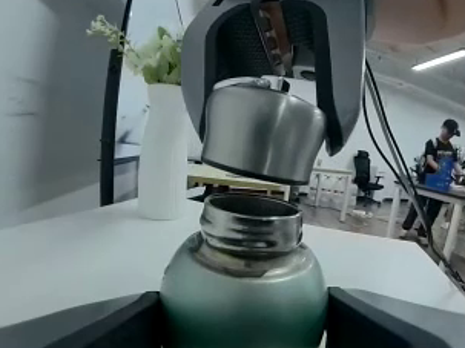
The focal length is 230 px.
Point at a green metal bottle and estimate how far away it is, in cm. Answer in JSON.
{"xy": [244, 334], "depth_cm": 7.5}
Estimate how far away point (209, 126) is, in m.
0.086
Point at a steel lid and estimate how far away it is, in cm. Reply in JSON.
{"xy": [257, 131], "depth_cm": 7.6}
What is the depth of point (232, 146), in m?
0.079
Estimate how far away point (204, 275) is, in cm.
8.2
